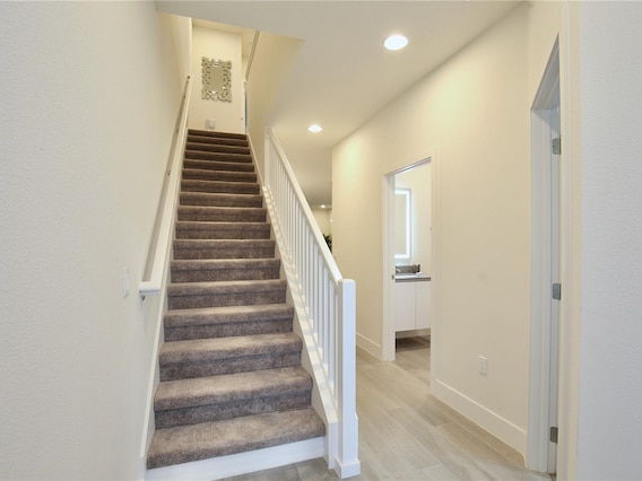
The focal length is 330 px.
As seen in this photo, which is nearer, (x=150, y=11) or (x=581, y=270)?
(x=581, y=270)

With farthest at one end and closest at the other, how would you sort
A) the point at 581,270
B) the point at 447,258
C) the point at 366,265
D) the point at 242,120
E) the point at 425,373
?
the point at 242,120 → the point at 366,265 → the point at 425,373 → the point at 447,258 → the point at 581,270

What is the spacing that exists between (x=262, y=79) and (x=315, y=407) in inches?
136

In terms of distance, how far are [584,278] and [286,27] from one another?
230 centimetres

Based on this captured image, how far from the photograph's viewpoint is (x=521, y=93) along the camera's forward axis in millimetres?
1960

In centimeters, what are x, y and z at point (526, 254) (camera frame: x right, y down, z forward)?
(119, 8, 192)

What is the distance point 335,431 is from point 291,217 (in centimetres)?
166

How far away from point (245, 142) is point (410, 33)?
3794mm

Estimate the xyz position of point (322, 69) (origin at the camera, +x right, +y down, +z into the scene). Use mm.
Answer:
(16, -1429, 2783)

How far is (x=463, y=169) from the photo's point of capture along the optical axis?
2454 millimetres

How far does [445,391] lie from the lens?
2.64m

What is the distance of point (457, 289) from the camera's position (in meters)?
2.53

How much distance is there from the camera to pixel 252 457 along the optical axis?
186 cm

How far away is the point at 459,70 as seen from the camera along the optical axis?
98.2 inches

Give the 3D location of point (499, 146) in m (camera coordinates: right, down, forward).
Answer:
(1.15, -0.61, 2.13)

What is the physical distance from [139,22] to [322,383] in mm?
2296

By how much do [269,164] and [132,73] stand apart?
2.09m

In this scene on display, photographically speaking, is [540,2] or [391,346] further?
[391,346]

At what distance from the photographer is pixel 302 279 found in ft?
8.57

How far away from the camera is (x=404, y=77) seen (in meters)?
2.90

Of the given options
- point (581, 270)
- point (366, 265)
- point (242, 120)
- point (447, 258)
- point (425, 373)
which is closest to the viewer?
point (581, 270)

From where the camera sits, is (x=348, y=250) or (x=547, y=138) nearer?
(x=547, y=138)

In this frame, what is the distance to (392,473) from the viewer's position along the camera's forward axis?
182cm
